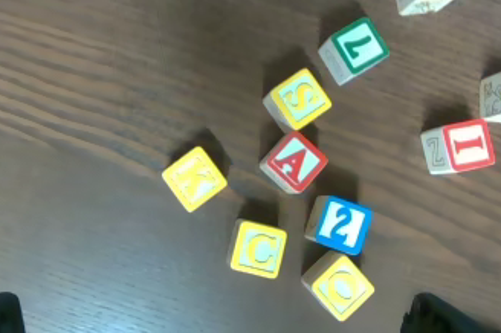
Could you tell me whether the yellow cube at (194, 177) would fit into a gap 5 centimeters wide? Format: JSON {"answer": true}
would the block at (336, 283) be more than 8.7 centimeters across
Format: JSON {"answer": false}
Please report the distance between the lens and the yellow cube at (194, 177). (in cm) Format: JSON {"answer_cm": 30.5}
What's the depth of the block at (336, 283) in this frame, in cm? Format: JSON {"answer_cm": 30.4}
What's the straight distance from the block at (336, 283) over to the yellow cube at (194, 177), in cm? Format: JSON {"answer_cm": 10.8}
